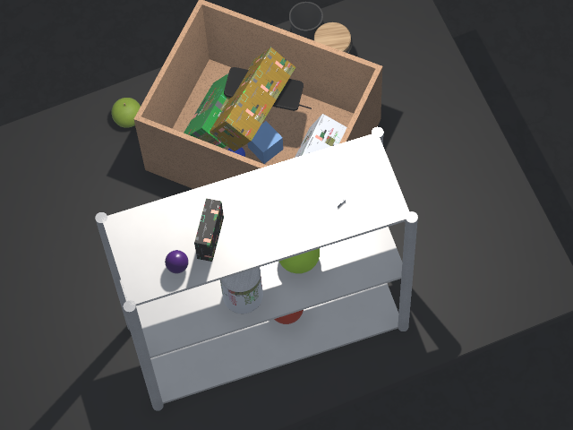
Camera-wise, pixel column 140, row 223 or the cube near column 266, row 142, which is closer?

Pixel column 140, row 223 is nearer.

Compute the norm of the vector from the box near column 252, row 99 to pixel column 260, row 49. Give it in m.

roughly 0.20 m

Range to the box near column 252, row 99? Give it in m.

Around 3.49 m.

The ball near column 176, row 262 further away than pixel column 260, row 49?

no

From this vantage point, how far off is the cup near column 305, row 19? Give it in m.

About 3.76 m from the camera.

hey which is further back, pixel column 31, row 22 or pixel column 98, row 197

That's pixel column 31, row 22.

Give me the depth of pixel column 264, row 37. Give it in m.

Pixel column 264, row 37 sits about 3.59 m away.

